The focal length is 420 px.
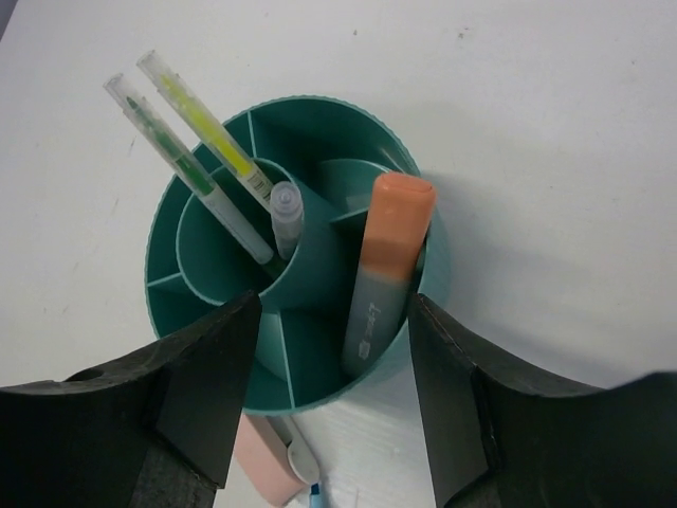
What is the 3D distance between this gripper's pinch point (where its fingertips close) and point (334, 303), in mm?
49

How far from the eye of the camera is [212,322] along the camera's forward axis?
0.11 meters

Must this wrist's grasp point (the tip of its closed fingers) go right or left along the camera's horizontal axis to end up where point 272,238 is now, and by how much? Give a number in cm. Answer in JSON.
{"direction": "left", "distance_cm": 3.0}

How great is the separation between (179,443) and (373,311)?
11.2 centimetres

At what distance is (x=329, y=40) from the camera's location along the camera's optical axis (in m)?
0.32

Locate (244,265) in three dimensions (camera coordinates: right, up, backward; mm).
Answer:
(-50, -7, -201)

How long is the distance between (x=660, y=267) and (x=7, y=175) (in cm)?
58.6

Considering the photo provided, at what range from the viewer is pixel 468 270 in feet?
0.81

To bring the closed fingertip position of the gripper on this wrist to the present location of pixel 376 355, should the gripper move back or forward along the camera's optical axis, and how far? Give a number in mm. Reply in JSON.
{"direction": "forward", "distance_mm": 41}

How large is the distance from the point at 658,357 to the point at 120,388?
237mm

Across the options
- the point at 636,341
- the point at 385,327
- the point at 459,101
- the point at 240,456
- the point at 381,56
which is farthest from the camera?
the point at 381,56

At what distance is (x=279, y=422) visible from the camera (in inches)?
10.12

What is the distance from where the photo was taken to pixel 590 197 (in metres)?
0.23

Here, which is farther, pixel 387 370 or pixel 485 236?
pixel 485 236

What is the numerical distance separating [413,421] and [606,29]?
26.2 centimetres

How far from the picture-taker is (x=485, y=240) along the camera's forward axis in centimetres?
24.6

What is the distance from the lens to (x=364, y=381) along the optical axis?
0.16m

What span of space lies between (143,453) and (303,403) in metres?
0.10

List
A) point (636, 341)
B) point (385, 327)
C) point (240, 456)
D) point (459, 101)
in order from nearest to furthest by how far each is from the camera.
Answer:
point (385, 327)
point (636, 341)
point (240, 456)
point (459, 101)

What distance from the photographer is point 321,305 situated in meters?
0.19

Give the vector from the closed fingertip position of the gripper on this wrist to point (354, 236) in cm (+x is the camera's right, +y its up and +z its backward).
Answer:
(0.9, 2.6, -3.9)

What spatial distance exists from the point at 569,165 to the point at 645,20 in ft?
0.32

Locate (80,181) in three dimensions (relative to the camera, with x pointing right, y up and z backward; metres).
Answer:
(-0.258, 0.067, -0.397)

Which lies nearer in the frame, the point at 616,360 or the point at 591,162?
the point at 616,360

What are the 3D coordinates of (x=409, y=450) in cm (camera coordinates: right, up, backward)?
(3.5, -11.4, -23.5)

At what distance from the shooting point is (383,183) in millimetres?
152
